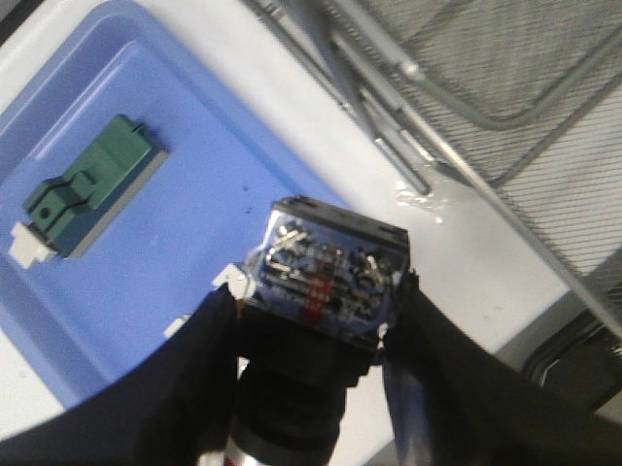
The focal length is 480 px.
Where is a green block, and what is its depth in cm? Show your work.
Position in the image: (72, 206)
Endpoints: (43, 238), (143, 126)
Span in the image = sqrt((143 - 43)^2 + (238 - 126)^2) = 150 px
True span: about 11.7 cm
Depth = focal length * true span / span in the image = 480 * 11.7 / 150 = 37.4 cm
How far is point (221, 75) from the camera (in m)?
0.406
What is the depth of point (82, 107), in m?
0.420
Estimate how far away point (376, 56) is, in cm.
25.2
